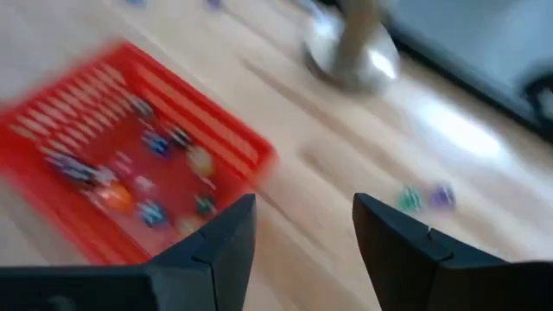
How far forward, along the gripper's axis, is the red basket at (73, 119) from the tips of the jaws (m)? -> 0.103 m
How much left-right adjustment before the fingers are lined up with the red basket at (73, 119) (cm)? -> 16.4 cm left
